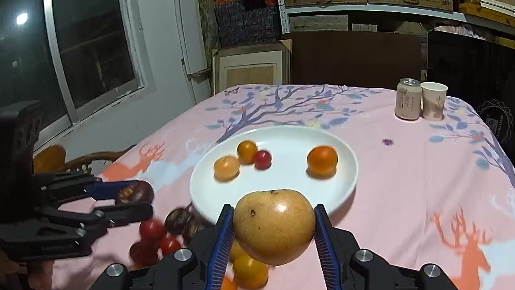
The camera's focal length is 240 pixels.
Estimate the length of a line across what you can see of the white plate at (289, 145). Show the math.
Physical size ~ 25.9 cm
Edges: (190, 179), (358, 165)
Size in pixels = sqrt((358 - 190)**2 + (179 - 165)**2) = 169 px
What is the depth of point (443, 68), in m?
0.997
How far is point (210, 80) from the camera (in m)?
1.835
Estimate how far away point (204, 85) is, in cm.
179.0
